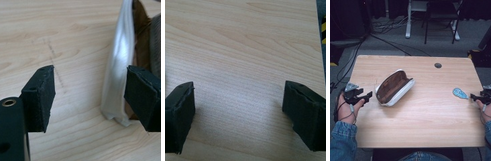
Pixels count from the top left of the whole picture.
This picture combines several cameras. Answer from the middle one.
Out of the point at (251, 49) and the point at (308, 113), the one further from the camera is the point at (251, 49).
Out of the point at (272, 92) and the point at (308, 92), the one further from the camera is the point at (272, 92).
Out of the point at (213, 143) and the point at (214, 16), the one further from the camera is the point at (214, 16).
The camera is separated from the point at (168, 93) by 10.8 cm.
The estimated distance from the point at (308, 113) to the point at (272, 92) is 4.7 cm.
